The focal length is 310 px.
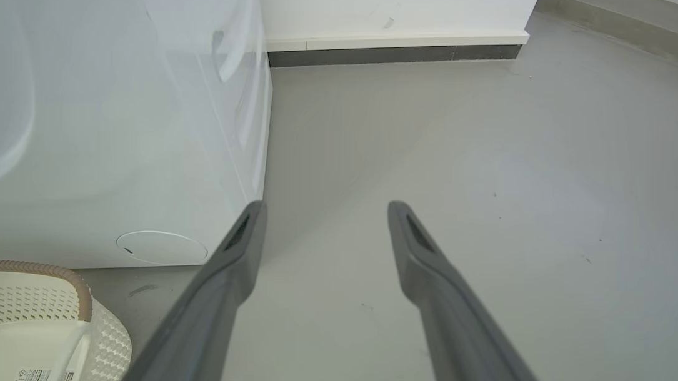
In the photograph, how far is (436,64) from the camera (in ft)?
2.83

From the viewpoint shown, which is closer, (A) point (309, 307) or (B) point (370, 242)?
(A) point (309, 307)

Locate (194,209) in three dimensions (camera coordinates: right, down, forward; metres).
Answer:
(-0.164, 0.021, 0.340)

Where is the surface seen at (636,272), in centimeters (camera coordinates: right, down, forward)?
(48.6, 13.4, 51.0)

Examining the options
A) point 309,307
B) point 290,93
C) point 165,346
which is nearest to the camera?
point 165,346

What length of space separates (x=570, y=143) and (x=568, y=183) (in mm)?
122

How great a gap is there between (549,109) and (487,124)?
0.17 m

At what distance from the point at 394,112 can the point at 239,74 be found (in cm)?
41.6

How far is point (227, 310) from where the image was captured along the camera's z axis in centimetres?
7.5

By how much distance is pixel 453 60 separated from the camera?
2.839 feet

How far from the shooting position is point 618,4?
3.306ft

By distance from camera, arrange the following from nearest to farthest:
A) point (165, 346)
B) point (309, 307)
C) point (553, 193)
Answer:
1. point (165, 346)
2. point (309, 307)
3. point (553, 193)

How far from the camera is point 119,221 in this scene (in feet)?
1.14

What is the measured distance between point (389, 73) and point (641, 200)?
0.60 meters

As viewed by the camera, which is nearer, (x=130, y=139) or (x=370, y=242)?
(x=130, y=139)

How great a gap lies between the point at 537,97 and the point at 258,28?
0.68 m

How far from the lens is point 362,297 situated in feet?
1.55

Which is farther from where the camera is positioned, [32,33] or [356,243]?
[356,243]

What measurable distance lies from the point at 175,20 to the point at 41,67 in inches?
3.74

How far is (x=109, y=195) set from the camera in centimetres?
30.7

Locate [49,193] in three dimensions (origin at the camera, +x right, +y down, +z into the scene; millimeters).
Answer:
(-298, 4, 295)

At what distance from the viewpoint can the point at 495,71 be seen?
84.2cm

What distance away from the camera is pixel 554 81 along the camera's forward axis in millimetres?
825
